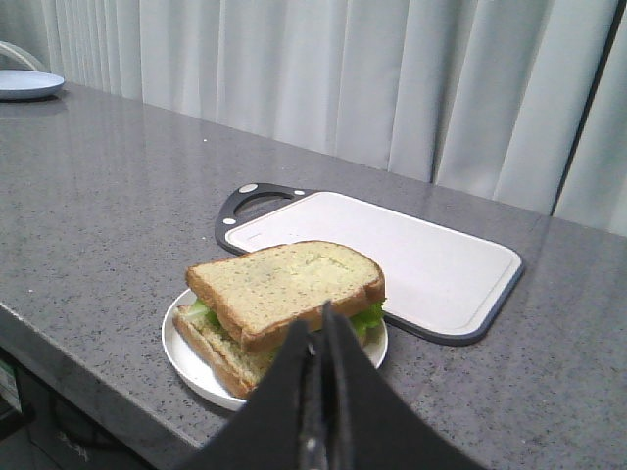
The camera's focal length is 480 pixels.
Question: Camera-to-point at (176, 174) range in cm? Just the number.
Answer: 76.2

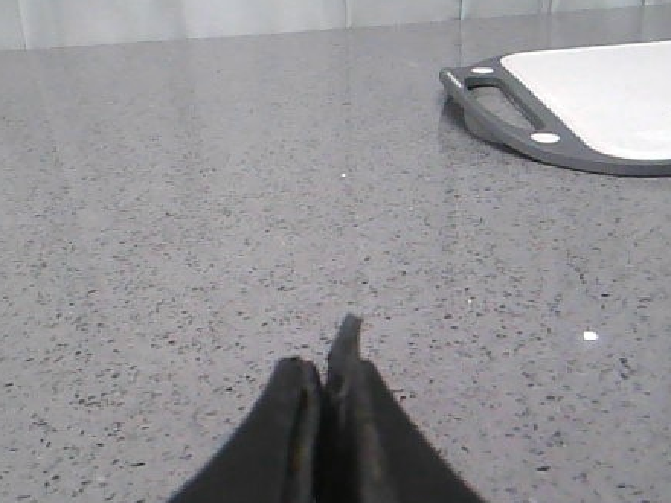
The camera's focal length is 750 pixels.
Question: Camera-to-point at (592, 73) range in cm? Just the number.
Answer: 51.9

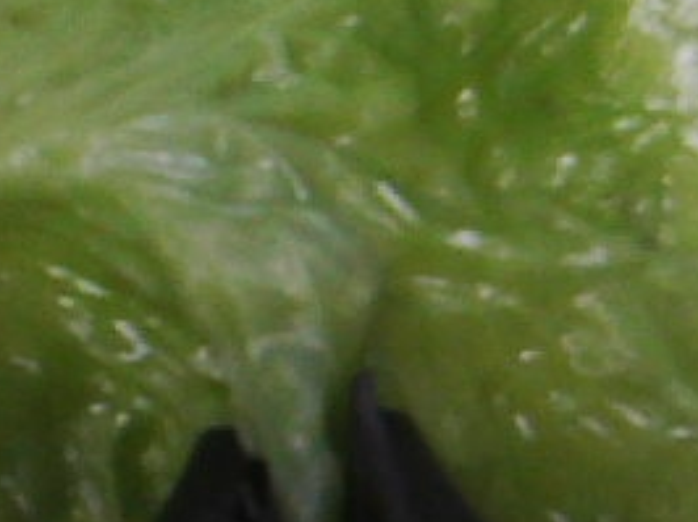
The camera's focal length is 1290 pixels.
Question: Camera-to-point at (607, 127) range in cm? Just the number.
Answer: 14.9

